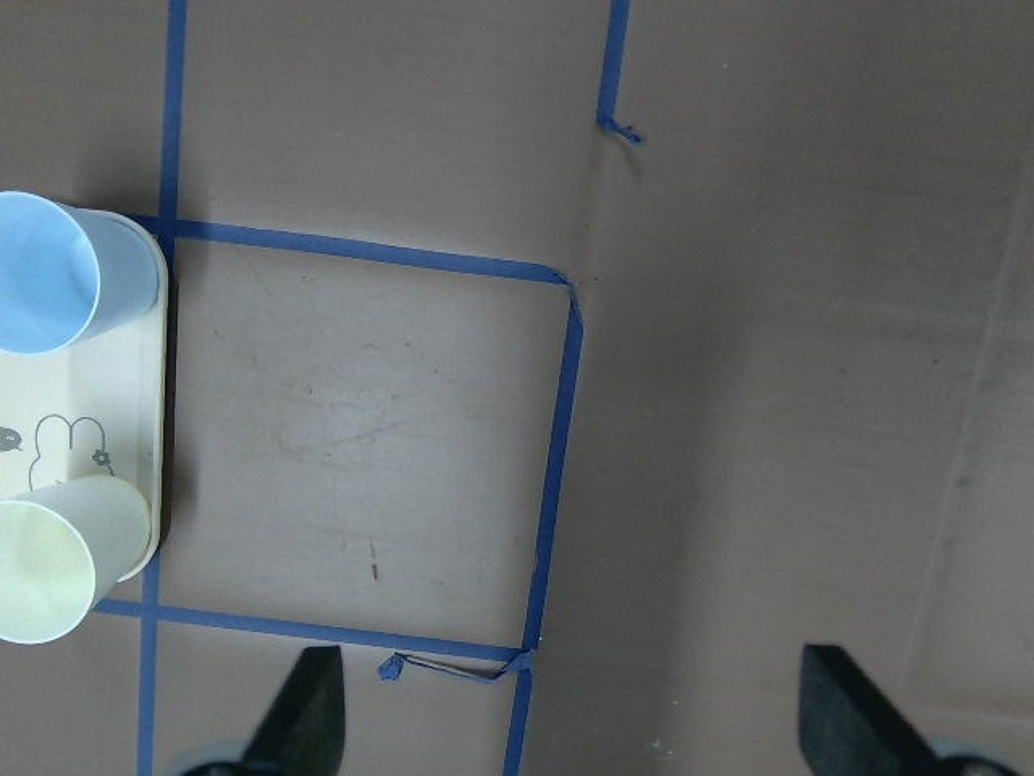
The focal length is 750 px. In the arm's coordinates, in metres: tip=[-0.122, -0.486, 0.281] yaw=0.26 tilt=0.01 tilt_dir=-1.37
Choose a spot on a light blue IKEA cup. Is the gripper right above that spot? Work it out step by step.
Light blue IKEA cup: pixel (76, 267)
Spot straight below the gripper: (545, 425)
Error right in the picture ~ -0.268 m
Error up in the picture ~ 0.099 m
Picture right, in the arm's axes = (cos(yaw), sin(yaw)) = (cos(0.26), sin(0.26)) = (0.966, 0.257)
Picture up, in the arm's axes = (-sin(yaw), cos(yaw)) = (-0.257, 0.966)
Move = error right * picture right + error up * picture up = -0.268 * (0.966, 0.257) + 0.099 * (-0.257, 0.966) = (-0.284, 0.027) m
New position = tip + move = (-0.122, -0.486) + (-0.284, 0.027) = (-0.406, -0.459) m
Distance to move = sqrt((-0.284)**2 + 0.027**2) = 0.285 m
Lined up (within 0.02 m)? 0.285 >= 0.02, so no
